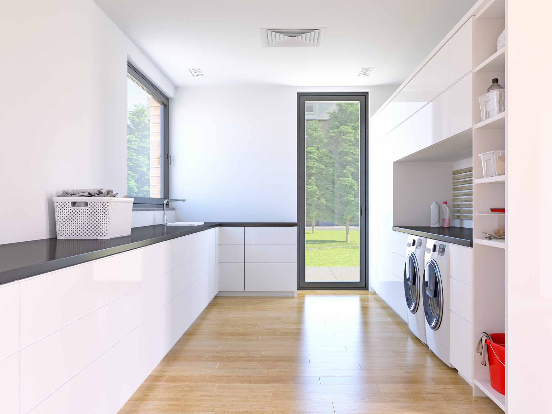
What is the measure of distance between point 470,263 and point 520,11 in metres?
1.22

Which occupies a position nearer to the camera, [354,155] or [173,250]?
[173,250]

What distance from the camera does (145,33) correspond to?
3.36 meters

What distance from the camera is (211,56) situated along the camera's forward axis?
389 centimetres

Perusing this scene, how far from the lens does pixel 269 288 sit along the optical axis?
455cm

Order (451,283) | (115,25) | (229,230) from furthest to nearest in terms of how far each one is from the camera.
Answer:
(229,230) > (115,25) > (451,283)

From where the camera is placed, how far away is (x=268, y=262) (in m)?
4.54

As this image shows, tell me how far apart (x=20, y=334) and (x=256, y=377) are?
5.01 feet

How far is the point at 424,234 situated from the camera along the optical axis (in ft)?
9.44

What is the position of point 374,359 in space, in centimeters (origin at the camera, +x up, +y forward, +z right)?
(-101, 265, 65)

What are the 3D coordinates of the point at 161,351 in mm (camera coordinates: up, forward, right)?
(-882, 2430, -696)

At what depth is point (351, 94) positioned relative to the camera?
495cm

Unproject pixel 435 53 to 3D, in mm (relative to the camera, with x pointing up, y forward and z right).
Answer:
(1039, 2689, 1079)

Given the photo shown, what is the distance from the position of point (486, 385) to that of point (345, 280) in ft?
9.85

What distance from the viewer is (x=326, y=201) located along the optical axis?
4988 millimetres

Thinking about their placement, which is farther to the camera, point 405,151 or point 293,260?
point 293,260

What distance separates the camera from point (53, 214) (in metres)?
2.38

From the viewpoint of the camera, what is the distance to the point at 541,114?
171 cm

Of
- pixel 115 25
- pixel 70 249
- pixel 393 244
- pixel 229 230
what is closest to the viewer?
pixel 70 249

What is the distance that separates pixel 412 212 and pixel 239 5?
2.39 meters

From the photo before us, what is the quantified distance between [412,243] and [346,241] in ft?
6.22

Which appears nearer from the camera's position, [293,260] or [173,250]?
[173,250]

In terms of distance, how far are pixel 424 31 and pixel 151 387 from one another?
3.29m
